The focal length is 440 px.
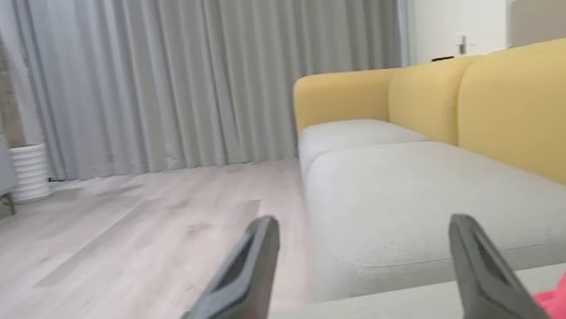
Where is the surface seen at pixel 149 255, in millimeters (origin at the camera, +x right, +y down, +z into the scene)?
(-518, 381, 1812)

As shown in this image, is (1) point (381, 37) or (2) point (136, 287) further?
(1) point (381, 37)

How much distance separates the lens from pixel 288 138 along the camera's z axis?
3765 mm

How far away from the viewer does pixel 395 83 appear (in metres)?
2.576

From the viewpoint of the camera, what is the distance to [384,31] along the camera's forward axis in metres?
3.643

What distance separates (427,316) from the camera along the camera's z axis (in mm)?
385

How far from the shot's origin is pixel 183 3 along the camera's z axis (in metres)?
3.654

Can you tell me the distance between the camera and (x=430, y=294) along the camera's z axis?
43.1 cm

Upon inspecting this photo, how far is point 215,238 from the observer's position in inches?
74.91

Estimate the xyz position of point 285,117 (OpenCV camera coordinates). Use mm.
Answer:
(32, -347, 3745)

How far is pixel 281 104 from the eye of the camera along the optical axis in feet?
12.252

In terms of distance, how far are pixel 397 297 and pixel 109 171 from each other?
12.158 feet

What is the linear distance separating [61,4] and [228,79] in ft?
4.372

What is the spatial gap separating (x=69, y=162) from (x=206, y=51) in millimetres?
1418

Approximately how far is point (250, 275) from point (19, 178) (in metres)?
3.378

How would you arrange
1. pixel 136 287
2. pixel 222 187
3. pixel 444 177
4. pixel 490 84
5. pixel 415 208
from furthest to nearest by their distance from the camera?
pixel 222 187 > pixel 136 287 > pixel 490 84 > pixel 444 177 > pixel 415 208

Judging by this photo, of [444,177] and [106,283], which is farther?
[106,283]

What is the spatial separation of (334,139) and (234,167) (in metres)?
1.722

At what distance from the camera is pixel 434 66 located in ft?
6.477

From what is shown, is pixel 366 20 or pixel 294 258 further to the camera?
pixel 366 20

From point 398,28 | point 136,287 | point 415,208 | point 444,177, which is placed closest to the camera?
point 415,208

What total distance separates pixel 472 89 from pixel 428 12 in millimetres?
1565

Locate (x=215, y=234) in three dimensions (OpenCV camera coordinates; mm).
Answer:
(-285, 328, 1952)
